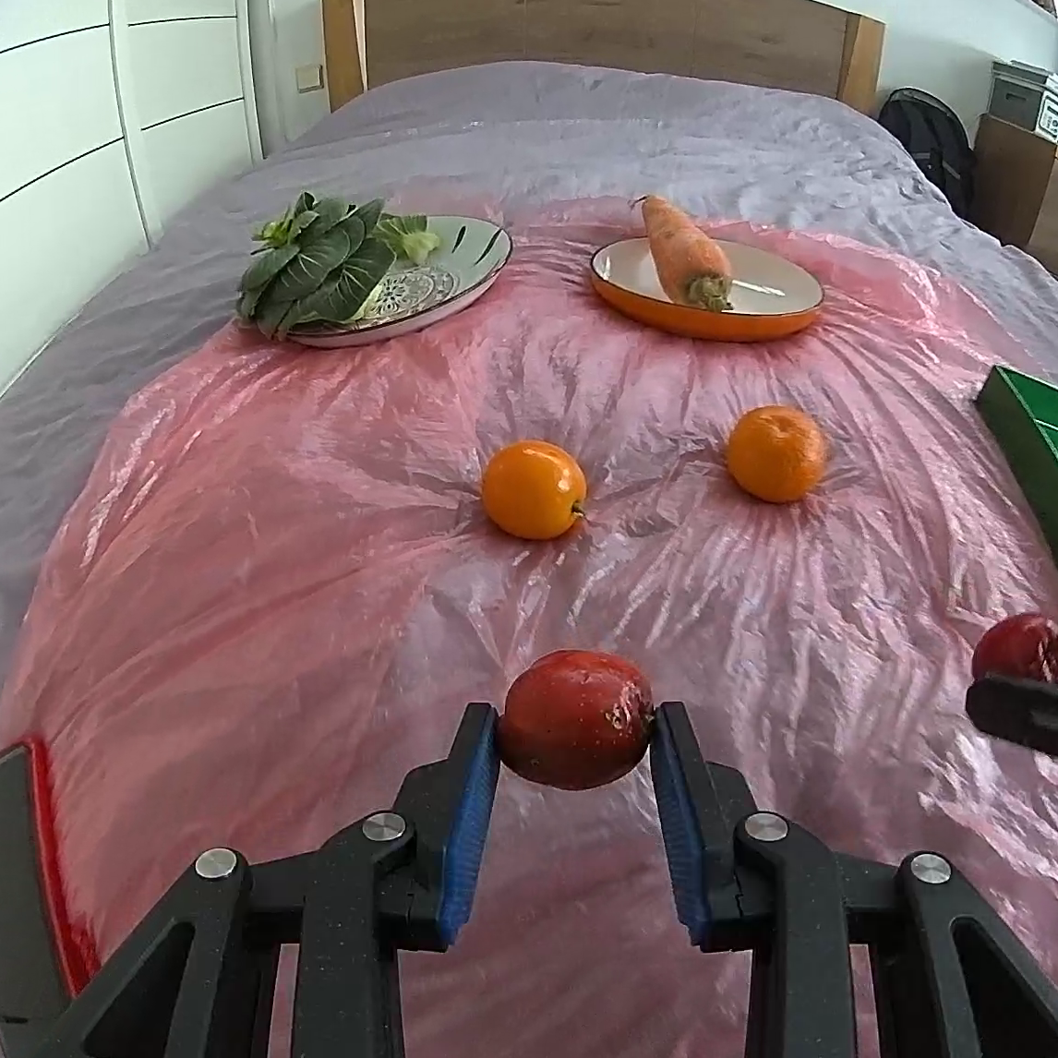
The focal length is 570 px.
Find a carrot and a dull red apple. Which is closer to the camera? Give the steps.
Carrot: at (688, 245), depth ~ 32.2 cm
Dull red apple: at (577, 717), depth ~ 10.6 cm
Compare the depths: 10.6 < 32.2
Answer: dull red apple
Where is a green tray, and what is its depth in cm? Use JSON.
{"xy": [1029, 475], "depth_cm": 24.4}
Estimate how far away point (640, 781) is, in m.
0.161
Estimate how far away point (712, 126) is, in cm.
82.2
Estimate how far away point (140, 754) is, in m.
0.148
